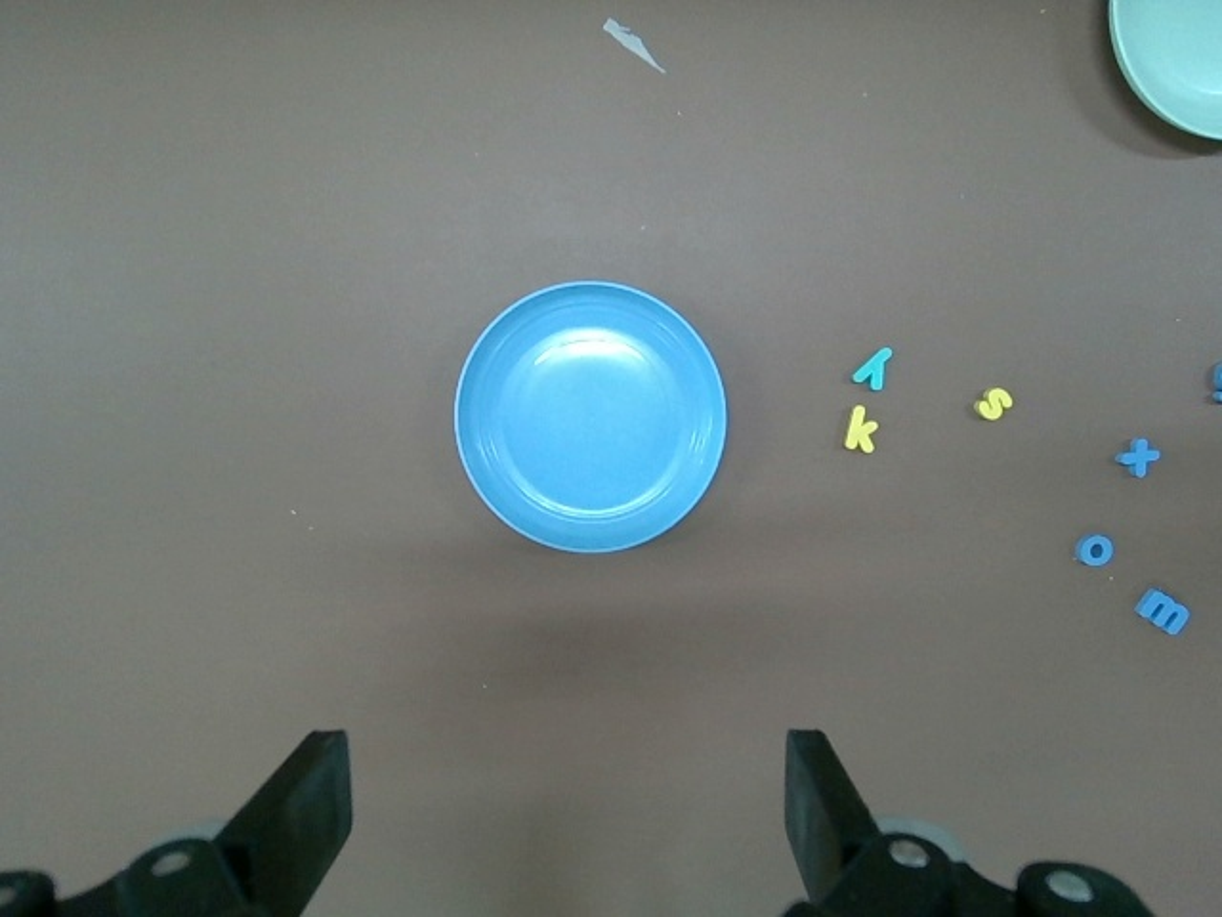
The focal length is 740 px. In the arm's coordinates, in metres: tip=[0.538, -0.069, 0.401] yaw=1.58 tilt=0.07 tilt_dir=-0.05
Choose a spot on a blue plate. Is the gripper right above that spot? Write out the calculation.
Blue plate: pixel (592, 396)
Spot straight below the gripper: (605, 463)
Offset right in the image ~ -0.009 m
Offset up in the image ~ 0.050 m
Image right, in the arm's axes = (cos(yaw), sin(yaw)) = (cos(1.58), sin(1.58)) = (-0.009, 1.000)
Image up, in the arm's axes = (-sin(yaw), cos(yaw)) = (-1.000, -0.009)
Move = offset right * image right + offset up * image up = -0.009 * (-0.009, 1.000) + 0.050 * (-1.000, -0.009) = (-0.050, -0.009) m
Target = tip + move = (0.538, -0.069) + (-0.050, -0.009) = (0.488, -0.078) m
Length of the move = sqrt((-0.050)**2 + (-0.009)**2) = 0.051 m
Lined up (within 0.02 m)? 0.051 >= 0.02, so no
